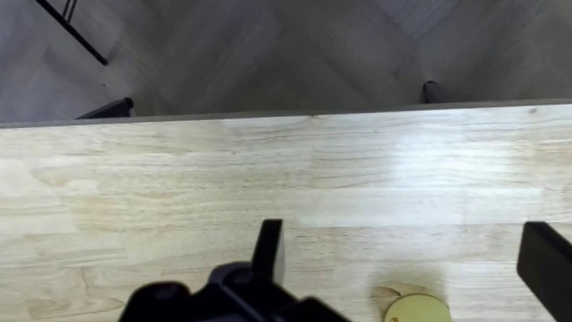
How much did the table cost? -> Can't tell from the photo
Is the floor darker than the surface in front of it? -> Yes, the floor is a darker grey.
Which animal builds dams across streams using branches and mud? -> The beaver
How far apart, point to point, are pixel [246, 71] and the tabletop at [175, 193] (metres)? -> 0.690
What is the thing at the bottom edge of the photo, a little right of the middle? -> A round, flat yellowish object
